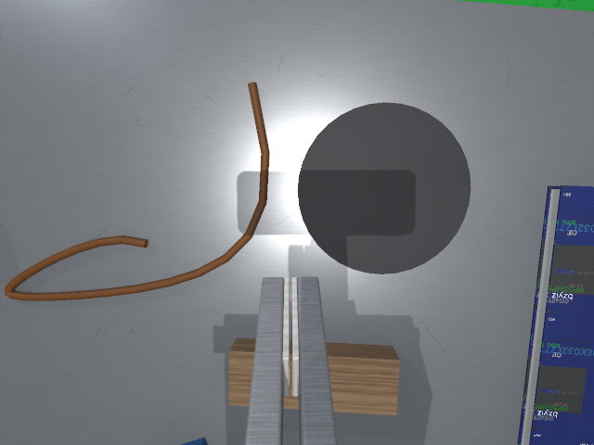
To be level with the block at pixel 350,374, the gripper must still advance 4.2 centimeters.
Measured along the approach axis, the fingertips are short of the coaster at pixel 383,188 by 9.9 centimeters.
In this image, the block at pixel 350,374 sits on the gripper's right.
I need to move sideways to line up with the coaster at pixel 383,188, and the move is 5.4 centimeters right.
Along where the gripper points, the separation between its tips and the point at 264,110 is 12.7 centimeters.
Relative to the jaws, the side-to-side position of the point at 309,235 is 1.1 centimeters right.
From the fingertips, the distance to the point at 452,346 comes to 15.2 centimeters.
